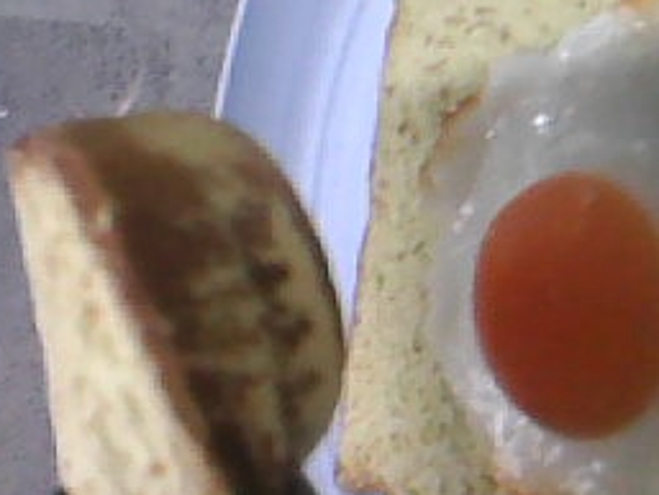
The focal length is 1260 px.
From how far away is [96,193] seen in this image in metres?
0.094

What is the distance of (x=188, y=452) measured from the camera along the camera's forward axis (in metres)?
0.087

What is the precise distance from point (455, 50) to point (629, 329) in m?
0.070

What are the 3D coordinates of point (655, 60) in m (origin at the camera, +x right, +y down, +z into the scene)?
(0.045, -0.026, 0.186)

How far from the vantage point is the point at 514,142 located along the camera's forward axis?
0.673 ft

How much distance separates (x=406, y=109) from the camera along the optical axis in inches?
9.63

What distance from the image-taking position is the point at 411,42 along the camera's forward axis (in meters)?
0.243

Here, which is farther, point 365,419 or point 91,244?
point 365,419

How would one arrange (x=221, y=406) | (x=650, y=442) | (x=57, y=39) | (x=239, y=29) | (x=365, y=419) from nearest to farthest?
(x=221, y=406) → (x=650, y=442) → (x=365, y=419) → (x=239, y=29) → (x=57, y=39)

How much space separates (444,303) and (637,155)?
0.174 feet

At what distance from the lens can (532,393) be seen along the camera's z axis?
7.80 inches

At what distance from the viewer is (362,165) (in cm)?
29.1

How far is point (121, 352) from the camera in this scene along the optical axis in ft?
0.295

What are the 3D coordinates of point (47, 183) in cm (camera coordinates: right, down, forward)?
(-2.2, -0.5, 9.6)

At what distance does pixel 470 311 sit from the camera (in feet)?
0.701

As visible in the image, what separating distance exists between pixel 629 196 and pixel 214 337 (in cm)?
10.4

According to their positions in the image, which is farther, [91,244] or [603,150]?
[603,150]

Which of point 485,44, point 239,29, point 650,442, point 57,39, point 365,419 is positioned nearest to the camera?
point 650,442

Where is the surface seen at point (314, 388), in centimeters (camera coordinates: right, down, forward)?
(-0.1, 1.2, 10.8)

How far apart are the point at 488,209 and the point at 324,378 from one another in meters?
0.103

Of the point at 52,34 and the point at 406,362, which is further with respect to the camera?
the point at 52,34

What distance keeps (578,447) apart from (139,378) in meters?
0.116

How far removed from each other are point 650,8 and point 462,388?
0.070 m
